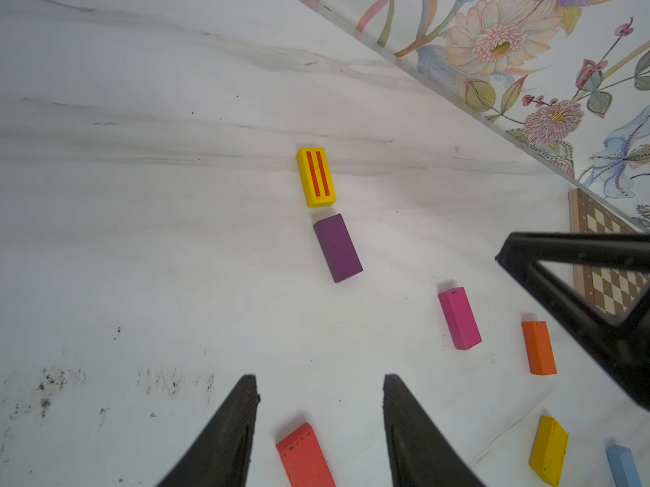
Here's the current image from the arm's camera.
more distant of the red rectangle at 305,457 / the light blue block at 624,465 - the light blue block
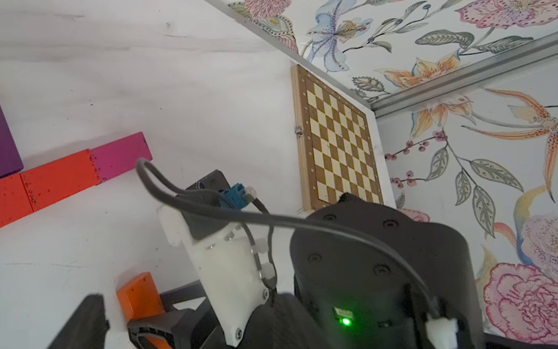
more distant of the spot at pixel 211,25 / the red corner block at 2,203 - the spot at pixel 211,25
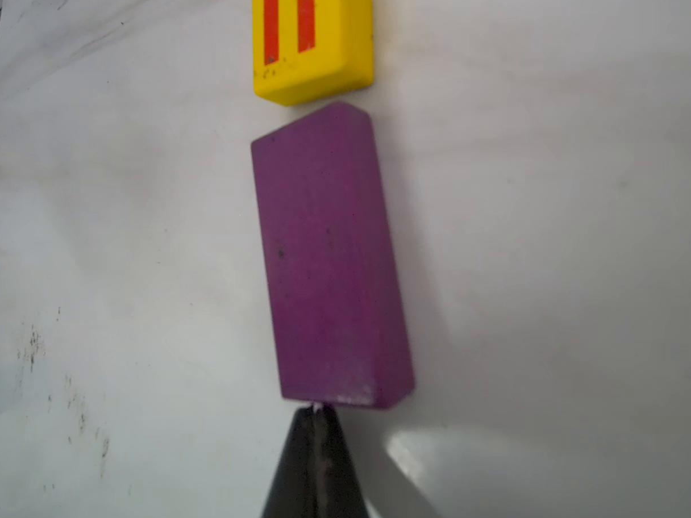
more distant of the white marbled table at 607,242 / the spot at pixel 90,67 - the spot at pixel 90,67
